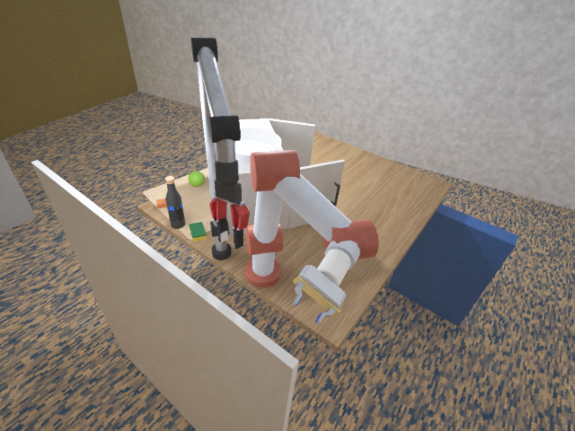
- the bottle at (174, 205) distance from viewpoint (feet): 4.3
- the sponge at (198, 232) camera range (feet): 4.4
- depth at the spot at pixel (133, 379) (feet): 5.6
